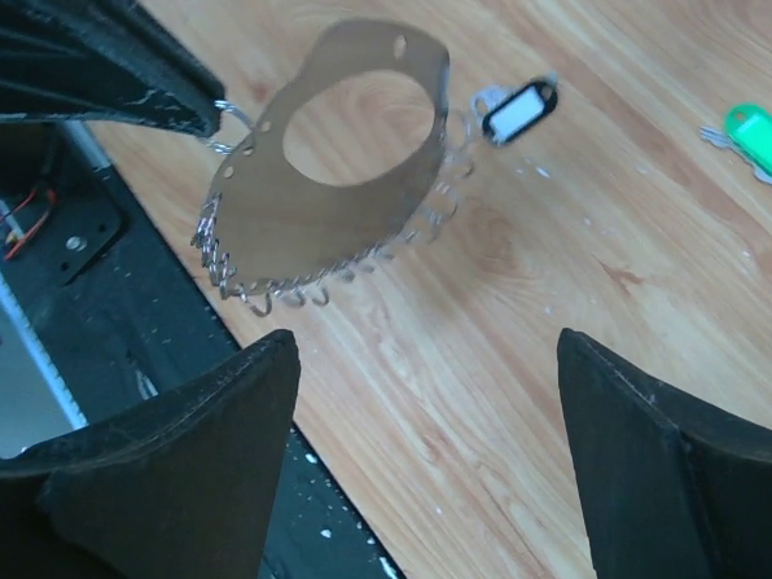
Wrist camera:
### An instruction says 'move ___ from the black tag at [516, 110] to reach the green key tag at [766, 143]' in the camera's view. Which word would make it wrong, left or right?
left

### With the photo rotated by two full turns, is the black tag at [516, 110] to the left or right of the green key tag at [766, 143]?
left

